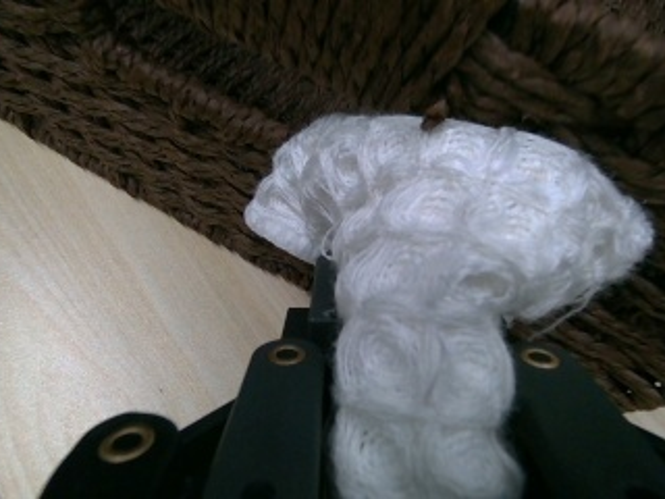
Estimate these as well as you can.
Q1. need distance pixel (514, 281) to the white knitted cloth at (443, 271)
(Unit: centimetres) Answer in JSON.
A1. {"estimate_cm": 1.0}

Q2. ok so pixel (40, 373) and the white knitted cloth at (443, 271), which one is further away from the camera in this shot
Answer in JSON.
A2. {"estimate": "pixel (40, 373)"}

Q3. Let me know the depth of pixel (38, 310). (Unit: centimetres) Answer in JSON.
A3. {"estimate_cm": 14.8}

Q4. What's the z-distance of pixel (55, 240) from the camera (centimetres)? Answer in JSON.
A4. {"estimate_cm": 15.9}

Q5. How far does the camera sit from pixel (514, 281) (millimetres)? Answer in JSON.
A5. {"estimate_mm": 65}

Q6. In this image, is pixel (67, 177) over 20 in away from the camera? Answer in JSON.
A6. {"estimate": false}

